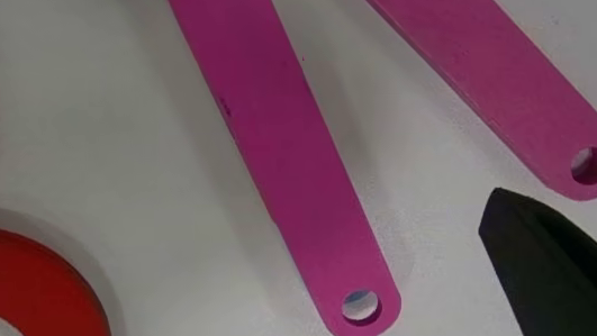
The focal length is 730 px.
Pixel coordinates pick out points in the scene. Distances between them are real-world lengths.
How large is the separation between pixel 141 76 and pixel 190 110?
0.047 ft

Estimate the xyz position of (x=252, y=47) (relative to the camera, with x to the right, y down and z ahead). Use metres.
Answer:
(-0.011, -0.026, 0.164)

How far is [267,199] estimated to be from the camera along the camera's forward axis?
173mm

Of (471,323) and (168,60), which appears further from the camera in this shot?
(471,323)

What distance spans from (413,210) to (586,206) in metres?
0.043

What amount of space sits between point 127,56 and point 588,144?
10.9 cm

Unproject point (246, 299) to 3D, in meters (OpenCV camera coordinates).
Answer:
(-0.014, 0.034, 0.189)

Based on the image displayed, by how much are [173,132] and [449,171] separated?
68 millimetres

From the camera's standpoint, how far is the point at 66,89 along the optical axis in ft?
0.554

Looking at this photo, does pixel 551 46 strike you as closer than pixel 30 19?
No

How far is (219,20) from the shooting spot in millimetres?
161

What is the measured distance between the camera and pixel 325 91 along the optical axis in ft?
0.589

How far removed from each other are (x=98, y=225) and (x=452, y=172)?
8.8 cm

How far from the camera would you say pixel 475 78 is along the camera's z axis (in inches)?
7.04

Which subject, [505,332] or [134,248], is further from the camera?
[505,332]

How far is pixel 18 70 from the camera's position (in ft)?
0.544

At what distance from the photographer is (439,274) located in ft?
0.641

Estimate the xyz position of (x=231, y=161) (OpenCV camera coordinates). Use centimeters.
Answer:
(-1.7, -0.2, 17.9)

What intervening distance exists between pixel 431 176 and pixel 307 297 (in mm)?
43

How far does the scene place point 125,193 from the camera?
0.177 metres

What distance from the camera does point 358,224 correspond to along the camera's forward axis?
17.7 cm
